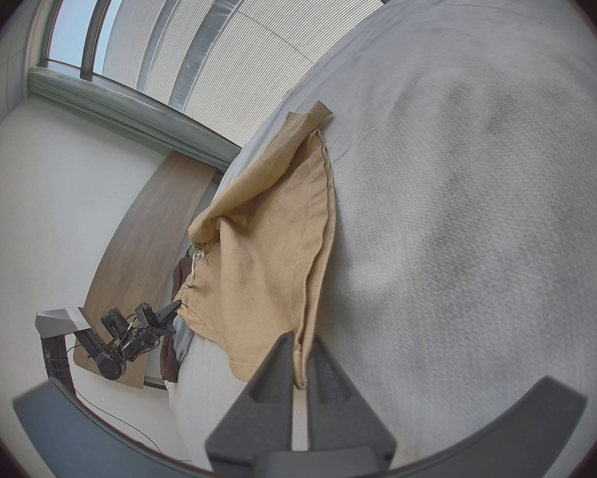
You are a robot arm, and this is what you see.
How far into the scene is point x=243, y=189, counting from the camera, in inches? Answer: Approximately 9.3 in.
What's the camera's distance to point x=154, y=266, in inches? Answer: 31.6 in.
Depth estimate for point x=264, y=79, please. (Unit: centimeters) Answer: Depth: 85.5 cm.
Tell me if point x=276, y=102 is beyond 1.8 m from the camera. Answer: nope
